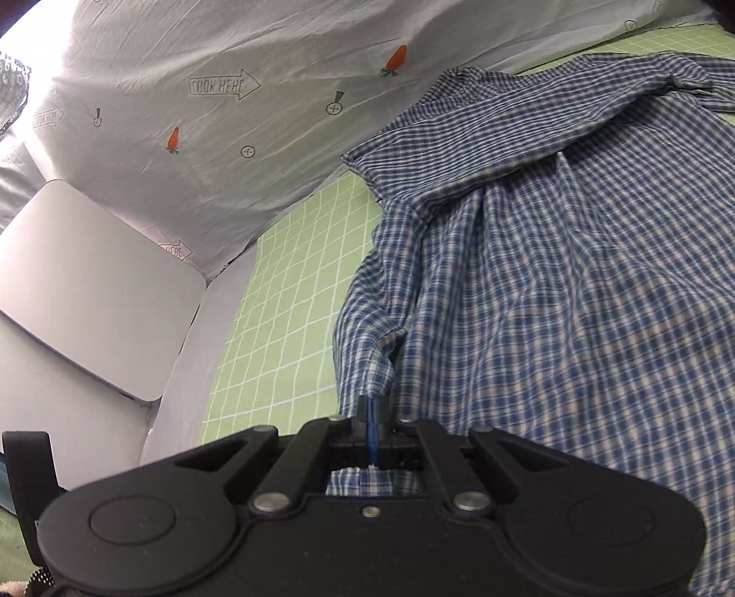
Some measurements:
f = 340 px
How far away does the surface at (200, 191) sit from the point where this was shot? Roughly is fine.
665 mm

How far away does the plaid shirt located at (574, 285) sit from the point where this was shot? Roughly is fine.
196 mm

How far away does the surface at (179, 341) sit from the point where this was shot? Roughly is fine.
728 mm

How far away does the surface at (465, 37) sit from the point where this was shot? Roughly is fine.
423 mm

